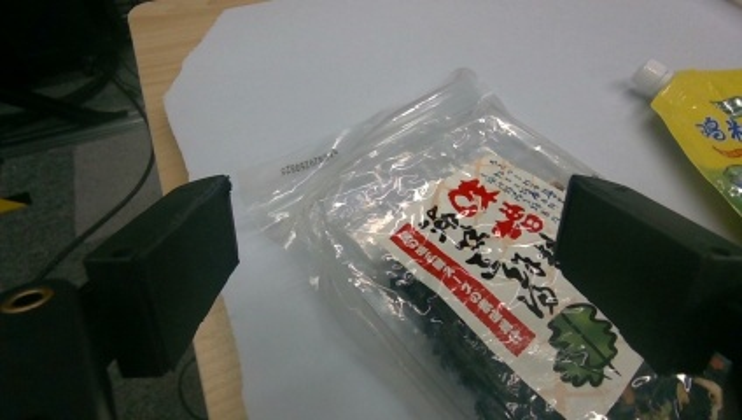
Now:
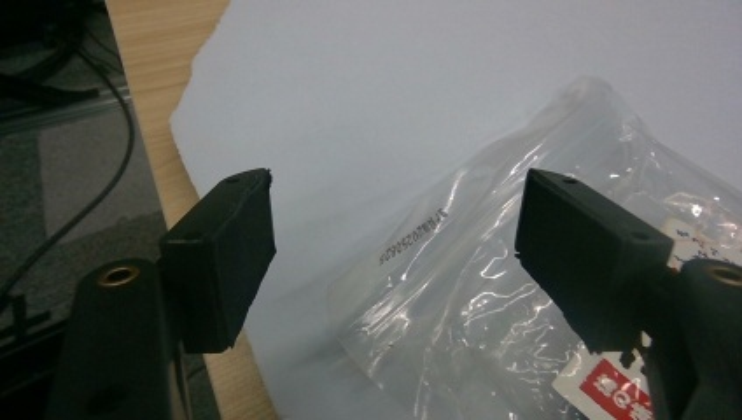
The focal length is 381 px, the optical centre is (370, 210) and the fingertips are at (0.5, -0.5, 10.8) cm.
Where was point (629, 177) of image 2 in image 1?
[470, 131]
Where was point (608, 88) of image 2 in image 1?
[473, 75]
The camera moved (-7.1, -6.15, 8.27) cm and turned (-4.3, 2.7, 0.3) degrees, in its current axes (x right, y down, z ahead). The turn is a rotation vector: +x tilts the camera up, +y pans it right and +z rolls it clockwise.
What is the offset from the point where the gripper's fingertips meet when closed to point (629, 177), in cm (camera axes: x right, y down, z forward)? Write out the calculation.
Same point in image 1: (470, 131)
Lens distortion: small
Without the rotation = (470, 131) rotated by (4.3, -2.7, -0.3) degrees = (452, 101)
Parallax in x = 452 − 629 = -177 px
Pixels from centre = 452 − 370 = 82 px
Depth = (focal length × move right − pixels from centre × move ahead) / parallax = (381 × (-7.1) − 82 × 8.27) / (-177) = (-2705.1 − 678.14) / (-177) = -3383.24 / (-177) = 19.1 cm
Right of the camera = (x − centre x) × depth / focal length = (629 − 370) × 19.1 / 381 = 13.0 cm
Down from the camera = (y − centre y) × depth / focal length = (177 − 210) × 19.1 / 381 = -1.7 cm
Offset = (right, down, depth) − fingertips = (13.0, -1.7, 19.1) − (0.5, -0.5, 10.8) = (12.5, -1.2, 8.3) cm
Between the fingers? no
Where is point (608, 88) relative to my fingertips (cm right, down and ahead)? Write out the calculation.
Same point in image 1: (473, 75)
Lens distortion: small
Without the rotation = (473, 75) rotated by (4.3, -2.7, -0.3) degrees = (456, 43)
Parallax in x = 456 − 608 = -152 px
Pixels from centre = 456 − 370 = 86 px
Depth = (focal length × move right − pixels from centre × move ahead) / parallax = (381 × (-7.1) − 86 × 8.27) / (-152) = (-2705.1 − 711.22) / (-152) = -3416.32 / (-152) = 22.5 cm
Right of the camera ≈ 14.2 cm
Down from the camera ≈ -7.3 cm
Offset = (right, down, depth) − fingertips = (14.2, -7.3, 22.5) − (0.5, -0.5, 10.8) = (13.7, -6.8, 11.7) cm
Between the fingers? no
